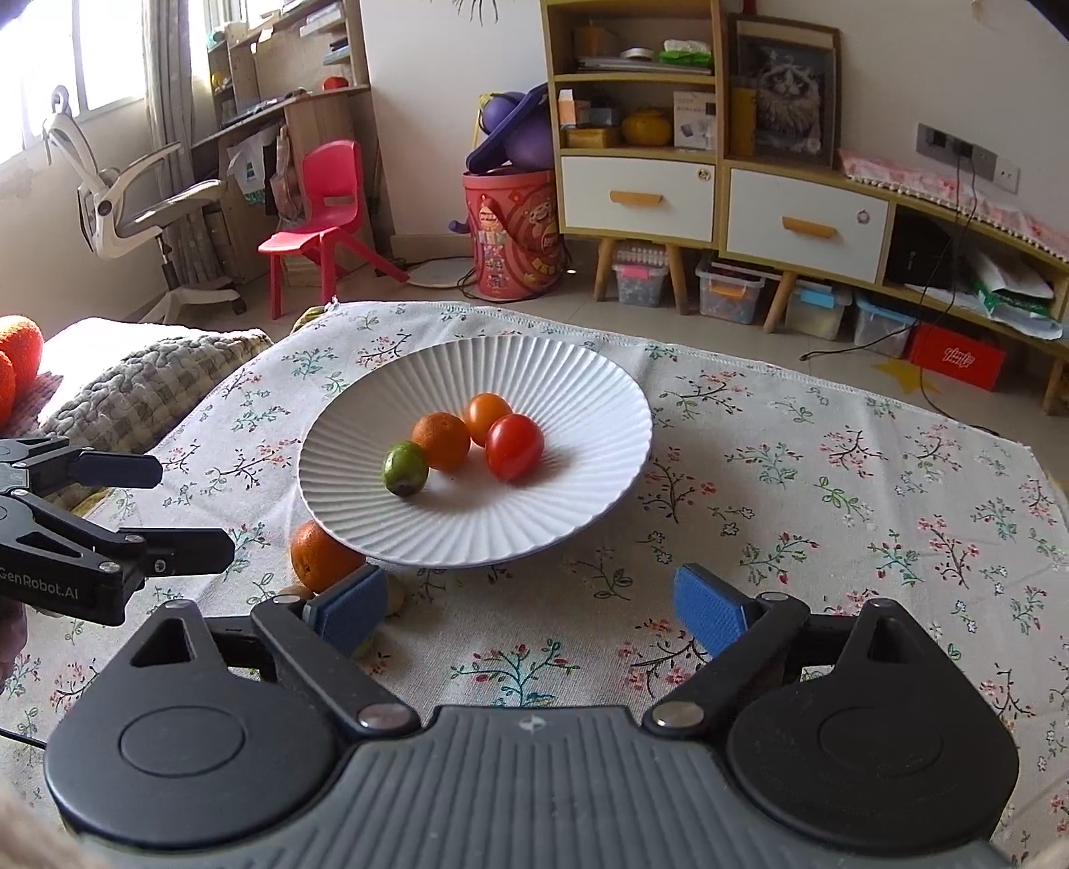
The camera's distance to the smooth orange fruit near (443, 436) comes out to 29.5 centimetres.
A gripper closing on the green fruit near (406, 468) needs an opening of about 2.6 centimetres.
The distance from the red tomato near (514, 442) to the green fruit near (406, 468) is 6.2 centimetres.
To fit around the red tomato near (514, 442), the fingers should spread 3.5 centimetres.
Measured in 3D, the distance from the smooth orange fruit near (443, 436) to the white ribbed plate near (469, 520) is 6.1 centimetres.
